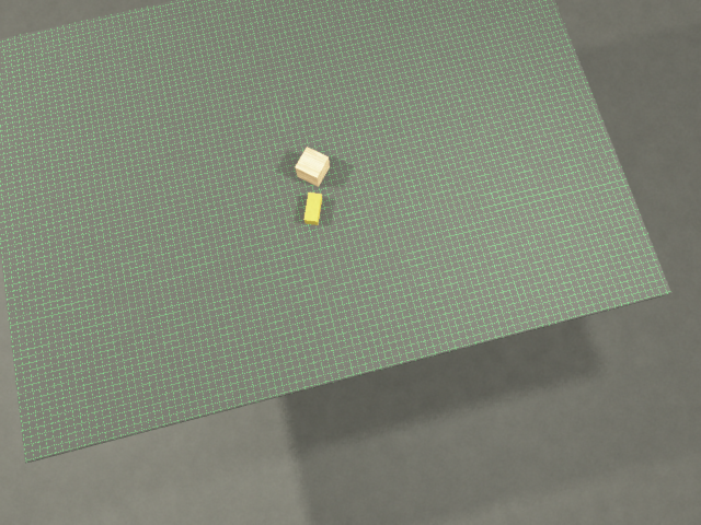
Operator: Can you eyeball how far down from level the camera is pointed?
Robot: Around 76°
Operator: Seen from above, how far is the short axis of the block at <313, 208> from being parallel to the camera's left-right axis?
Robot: Around 9°
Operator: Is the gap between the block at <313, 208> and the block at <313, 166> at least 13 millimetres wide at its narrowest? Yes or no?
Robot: Yes
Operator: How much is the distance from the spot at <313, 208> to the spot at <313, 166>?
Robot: Around 79 millimetres
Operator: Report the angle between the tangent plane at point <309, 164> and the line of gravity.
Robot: Around 90°
